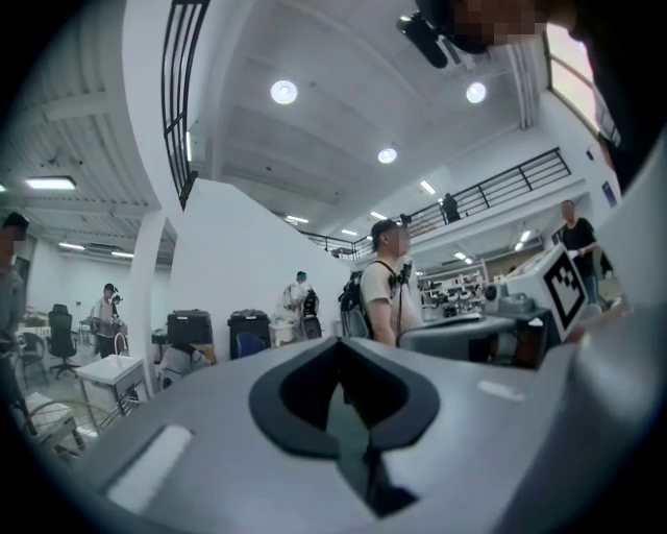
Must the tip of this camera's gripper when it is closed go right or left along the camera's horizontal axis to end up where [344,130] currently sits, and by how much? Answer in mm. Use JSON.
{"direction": "right", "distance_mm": 341}

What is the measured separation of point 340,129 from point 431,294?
597.9cm

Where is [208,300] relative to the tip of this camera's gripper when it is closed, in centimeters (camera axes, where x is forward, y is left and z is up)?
(214.8, 217.4, -66.7)

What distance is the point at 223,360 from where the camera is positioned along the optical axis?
211.5cm

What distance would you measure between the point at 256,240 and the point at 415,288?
4.457 meters

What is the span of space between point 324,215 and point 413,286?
6.274 meters

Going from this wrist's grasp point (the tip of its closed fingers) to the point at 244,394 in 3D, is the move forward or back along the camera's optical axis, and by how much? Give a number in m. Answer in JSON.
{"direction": "back", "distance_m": 0.065}

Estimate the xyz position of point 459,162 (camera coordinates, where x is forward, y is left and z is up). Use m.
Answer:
(4.300, -4.609, 3.589)

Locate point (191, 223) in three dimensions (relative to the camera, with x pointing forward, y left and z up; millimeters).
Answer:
(2326, 2696, 678)

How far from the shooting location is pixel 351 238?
954.0 cm

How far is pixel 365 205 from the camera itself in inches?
283.36

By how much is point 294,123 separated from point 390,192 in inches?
177.34

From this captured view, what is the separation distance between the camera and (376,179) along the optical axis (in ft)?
20.785

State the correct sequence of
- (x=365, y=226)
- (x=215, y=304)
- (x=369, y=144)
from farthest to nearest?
(x=365, y=226) > (x=369, y=144) > (x=215, y=304)

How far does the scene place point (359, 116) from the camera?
3815 millimetres

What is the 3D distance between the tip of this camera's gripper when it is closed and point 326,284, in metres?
3.833

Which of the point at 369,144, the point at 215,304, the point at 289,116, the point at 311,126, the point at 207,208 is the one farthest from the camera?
the point at 369,144

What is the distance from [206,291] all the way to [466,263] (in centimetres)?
955.8

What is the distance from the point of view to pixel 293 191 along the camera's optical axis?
6836 millimetres

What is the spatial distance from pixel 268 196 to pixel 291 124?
145.91 inches

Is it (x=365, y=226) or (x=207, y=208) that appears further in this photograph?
(x=365, y=226)

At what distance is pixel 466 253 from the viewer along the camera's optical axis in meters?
5.709

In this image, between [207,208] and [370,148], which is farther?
[370,148]

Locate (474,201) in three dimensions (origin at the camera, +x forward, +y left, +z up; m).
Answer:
(3.399, -3.978, 1.632)

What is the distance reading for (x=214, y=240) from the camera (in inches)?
100.12

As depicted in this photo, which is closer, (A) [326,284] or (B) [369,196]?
(A) [326,284]

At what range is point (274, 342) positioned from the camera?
2372 mm
